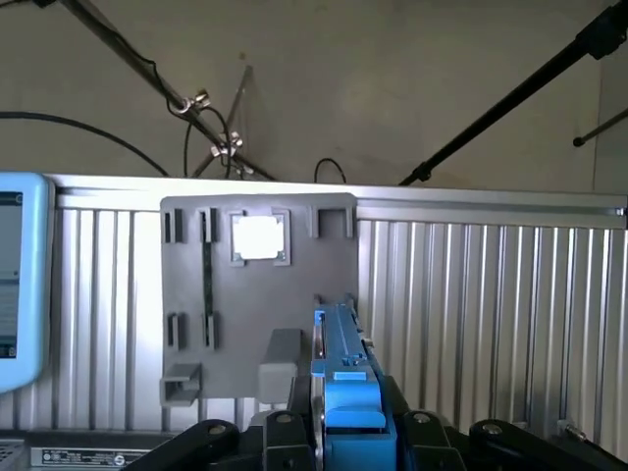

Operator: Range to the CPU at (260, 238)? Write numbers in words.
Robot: thirty-nine centimetres
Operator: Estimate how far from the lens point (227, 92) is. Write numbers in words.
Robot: one hundred twenty-three centimetres
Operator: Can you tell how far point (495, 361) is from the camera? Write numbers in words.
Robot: forty-two centimetres
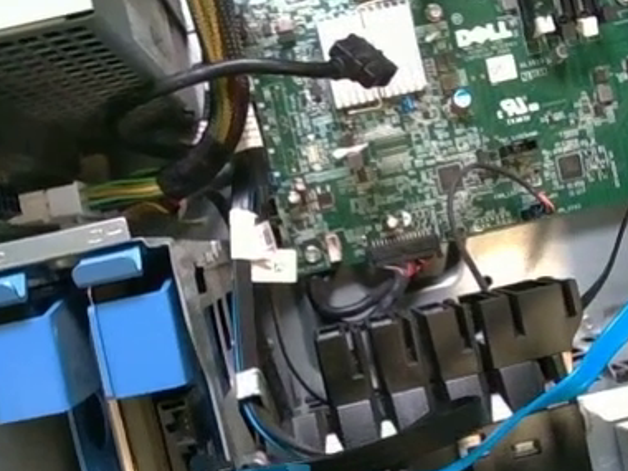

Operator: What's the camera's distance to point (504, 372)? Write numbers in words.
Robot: twenty-four centimetres
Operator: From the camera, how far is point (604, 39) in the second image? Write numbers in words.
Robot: thirty-one centimetres
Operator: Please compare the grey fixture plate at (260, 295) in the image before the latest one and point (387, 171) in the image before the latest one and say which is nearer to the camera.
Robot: the grey fixture plate at (260, 295) in the image before the latest one
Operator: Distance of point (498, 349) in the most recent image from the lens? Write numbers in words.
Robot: twenty-four centimetres
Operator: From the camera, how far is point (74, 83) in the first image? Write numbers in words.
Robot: one hundred twenty-two centimetres
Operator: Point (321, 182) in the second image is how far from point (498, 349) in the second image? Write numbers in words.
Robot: twelve centimetres
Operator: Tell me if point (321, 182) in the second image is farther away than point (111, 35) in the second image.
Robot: yes
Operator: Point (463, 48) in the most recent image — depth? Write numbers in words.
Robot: thirty-one centimetres
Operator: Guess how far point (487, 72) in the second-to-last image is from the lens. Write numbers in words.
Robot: one hundred twenty-six centimetres
